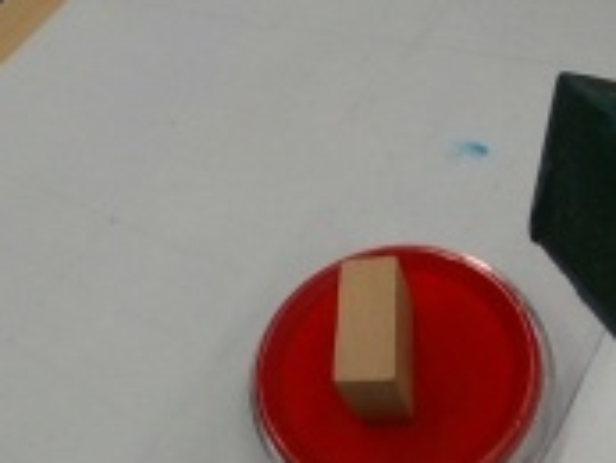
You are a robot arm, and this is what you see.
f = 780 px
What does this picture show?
A light-brown wooden block rests on a round red dish on a pale surface, with a dark object at the right edge.

how far is it the dish located at (457, 407) to the block located at (375, 336)
(in centimetres) Reply in plain English.
The distance separating the dish located at (457, 407) and the block located at (375, 336) is roughly 2.9 cm.

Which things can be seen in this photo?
A wooden block, a red dish, a pale surface with a blue smudge, and a dark object at the right edge.

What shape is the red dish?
The red dish is round.

Is the surface at (197, 414) farther from the camera than the block located at (375, 336), or is it the other way around? Reply in plain English.
In terms of distance to the camera, between the surface at (197, 414) and the block located at (375, 336) the larger belongs to the surface at (197, 414).

Range to the surface at (162, 329)? (in centimetres) Reply in plain English.
The range from the camera to the surface at (162, 329) is 25.9 cm.

What's the z-distance of the dish located at (457, 407) from the camera? (in centimetres) Reply in plain English.
The photo places the dish located at (457, 407) at a depth of 20.1 cm.

